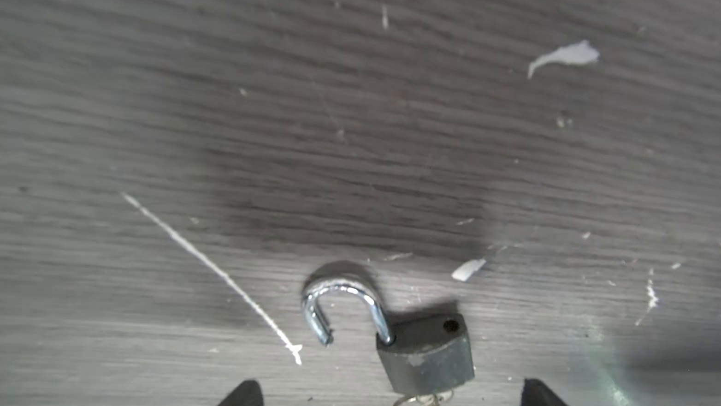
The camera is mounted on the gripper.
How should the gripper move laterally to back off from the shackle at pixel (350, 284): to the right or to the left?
Right
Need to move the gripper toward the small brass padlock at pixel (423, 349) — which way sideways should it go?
Right
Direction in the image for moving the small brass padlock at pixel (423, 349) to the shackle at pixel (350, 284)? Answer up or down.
Up
